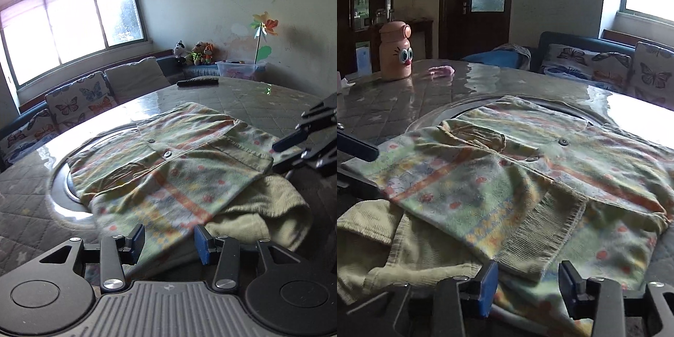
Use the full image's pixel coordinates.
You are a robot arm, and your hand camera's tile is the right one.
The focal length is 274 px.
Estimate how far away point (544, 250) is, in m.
0.19
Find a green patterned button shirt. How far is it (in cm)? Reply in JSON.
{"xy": [527, 174], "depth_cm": 25.4}
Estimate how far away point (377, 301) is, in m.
0.07
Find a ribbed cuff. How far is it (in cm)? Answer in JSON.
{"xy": [538, 251], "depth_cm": 19.3}
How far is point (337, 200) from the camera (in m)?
0.23
